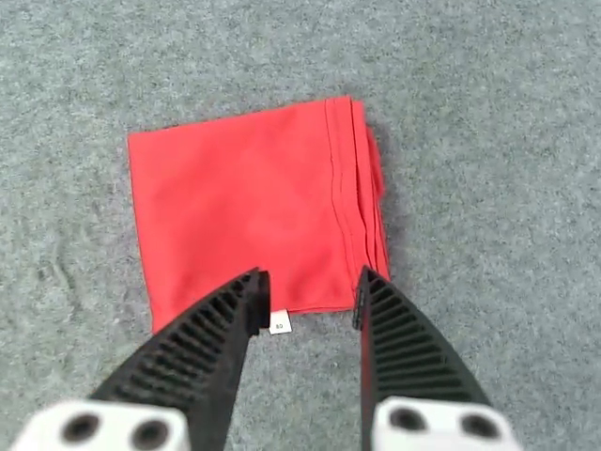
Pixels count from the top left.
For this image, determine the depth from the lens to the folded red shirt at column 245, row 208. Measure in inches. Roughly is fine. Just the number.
11

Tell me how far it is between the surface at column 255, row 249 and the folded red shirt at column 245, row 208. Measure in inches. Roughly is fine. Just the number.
1

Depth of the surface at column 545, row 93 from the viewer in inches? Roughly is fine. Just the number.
13

